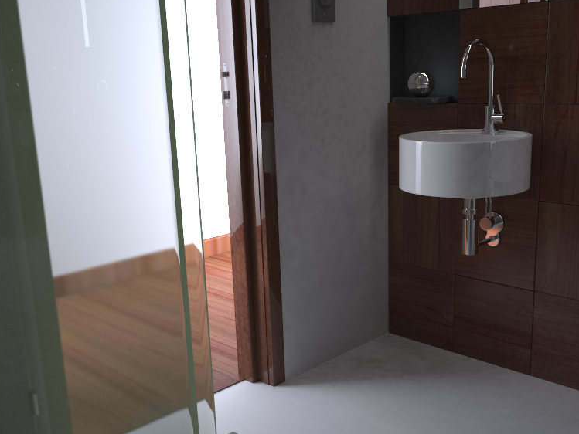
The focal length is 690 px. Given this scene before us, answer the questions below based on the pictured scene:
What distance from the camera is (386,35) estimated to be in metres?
2.62

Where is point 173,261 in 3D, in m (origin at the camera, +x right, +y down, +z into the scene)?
(-0.19, 0.07, 1.13)

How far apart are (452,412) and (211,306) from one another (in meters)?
1.42

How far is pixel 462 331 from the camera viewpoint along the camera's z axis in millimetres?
2607

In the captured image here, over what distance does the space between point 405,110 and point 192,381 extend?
1.70 meters

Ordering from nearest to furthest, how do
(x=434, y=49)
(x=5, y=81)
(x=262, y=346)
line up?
(x=5, y=81), (x=262, y=346), (x=434, y=49)

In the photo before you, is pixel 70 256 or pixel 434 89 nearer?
pixel 70 256

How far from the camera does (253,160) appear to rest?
2278 mm

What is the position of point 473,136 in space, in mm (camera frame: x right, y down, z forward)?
(625, -274, 2341)

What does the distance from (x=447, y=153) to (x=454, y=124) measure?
0.47m

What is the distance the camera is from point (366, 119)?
8.53ft

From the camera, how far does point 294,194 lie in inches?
93.5

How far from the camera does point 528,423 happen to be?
2.11 m

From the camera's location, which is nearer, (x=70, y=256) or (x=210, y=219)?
(x=70, y=256)

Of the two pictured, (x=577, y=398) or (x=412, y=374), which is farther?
(x=412, y=374)

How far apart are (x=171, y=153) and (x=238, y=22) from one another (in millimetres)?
1218

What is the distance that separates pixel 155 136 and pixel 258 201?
4.02 ft

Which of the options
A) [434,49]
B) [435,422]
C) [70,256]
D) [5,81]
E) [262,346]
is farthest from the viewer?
[434,49]

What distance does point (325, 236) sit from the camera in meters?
2.52

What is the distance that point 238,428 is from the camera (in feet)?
7.06

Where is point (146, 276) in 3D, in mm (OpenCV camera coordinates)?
(-230, 97, 1101)

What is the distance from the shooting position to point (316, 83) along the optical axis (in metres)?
2.39

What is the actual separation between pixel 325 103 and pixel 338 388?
100 cm
